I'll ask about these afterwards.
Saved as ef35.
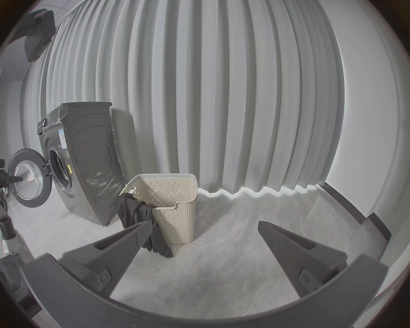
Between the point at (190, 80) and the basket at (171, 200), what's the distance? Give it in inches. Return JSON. {"result_in": 33.4}
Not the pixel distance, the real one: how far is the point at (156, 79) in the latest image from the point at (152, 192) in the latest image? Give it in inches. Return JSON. {"result_in": 32.4}
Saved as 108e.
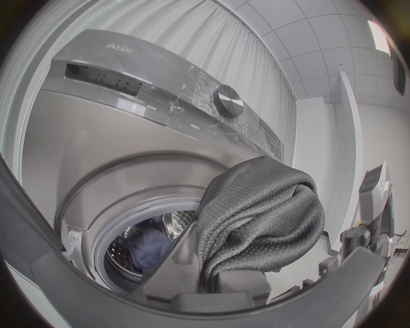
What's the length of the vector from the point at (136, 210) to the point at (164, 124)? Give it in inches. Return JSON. {"result_in": 4.8}
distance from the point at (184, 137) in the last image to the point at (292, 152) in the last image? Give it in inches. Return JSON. {"result_in": 105.2}
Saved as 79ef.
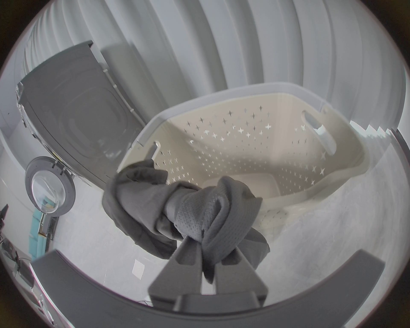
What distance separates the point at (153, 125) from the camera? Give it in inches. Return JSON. {"result_in": 10.7}
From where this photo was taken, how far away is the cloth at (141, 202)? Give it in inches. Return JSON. {"result_in": 4.3}
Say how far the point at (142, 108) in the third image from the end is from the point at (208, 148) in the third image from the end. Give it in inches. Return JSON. {"result_in": 24.7}
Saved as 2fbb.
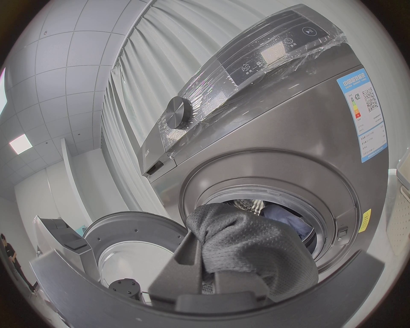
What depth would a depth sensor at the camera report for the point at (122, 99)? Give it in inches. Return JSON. {"result_in": 48.9}
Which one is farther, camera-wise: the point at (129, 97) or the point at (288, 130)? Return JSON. {"result": "point at (129, 97)"}
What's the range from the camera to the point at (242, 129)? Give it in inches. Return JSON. {"result_in": 5.7}
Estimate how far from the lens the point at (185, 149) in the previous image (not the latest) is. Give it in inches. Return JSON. {"result_in": 14.6}
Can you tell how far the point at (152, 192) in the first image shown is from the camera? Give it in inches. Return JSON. {"result_in": 27.8}
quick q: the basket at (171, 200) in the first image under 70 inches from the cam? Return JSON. {"result": true}
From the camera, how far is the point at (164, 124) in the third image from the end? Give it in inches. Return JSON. {"result_in": 5.2}
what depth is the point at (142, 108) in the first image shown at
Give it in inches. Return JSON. {"result_in": 30.9}
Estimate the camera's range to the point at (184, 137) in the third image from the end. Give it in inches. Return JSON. {"result_in": 5.9}
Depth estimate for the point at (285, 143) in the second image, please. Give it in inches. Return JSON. {"result_in": 67.9}
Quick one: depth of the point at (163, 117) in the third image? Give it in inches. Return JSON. {"result_in": 11.3}
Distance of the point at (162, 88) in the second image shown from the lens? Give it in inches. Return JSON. {"result_in": 4.5}
